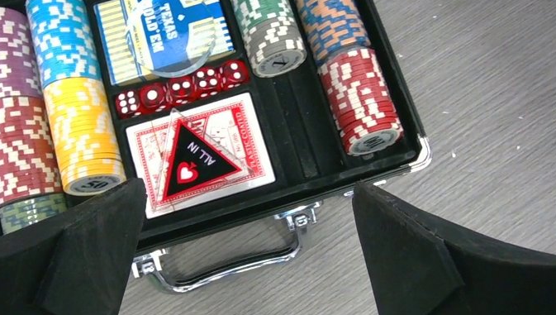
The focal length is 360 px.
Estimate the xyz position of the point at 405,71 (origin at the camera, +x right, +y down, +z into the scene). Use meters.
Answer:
(0.099, -0.068, 0.285)

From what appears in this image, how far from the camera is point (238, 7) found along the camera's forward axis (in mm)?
244

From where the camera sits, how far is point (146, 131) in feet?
0.80

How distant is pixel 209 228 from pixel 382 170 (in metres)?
0.12

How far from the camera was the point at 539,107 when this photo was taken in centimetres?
28.6

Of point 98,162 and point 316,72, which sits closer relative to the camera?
point 98,162

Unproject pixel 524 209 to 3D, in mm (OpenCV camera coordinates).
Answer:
(181, 38, 275)

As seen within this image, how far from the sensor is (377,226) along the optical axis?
0.12 m

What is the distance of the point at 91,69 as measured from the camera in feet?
0.77

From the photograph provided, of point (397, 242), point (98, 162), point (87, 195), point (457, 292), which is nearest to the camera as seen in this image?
point (457, 292)

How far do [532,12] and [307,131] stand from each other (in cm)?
21.0

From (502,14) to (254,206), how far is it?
25.4 centimetres

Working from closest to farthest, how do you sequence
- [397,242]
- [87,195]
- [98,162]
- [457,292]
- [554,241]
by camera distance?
[457,292] < [397,242] < [98,162] < [87,195] < [554,241]

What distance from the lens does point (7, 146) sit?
0.21 m

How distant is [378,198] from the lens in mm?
123

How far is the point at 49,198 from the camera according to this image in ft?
0.73

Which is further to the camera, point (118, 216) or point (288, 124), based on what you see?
point (288, 124)

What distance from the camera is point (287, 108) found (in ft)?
0.88

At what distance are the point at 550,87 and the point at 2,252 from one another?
1.163 feet

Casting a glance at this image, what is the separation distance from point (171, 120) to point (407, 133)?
0.16 m

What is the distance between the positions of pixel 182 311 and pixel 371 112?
190 millimetres

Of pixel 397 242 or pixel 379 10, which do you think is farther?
pixel 379 10

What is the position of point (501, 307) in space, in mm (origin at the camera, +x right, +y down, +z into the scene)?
(38, 26, 65)
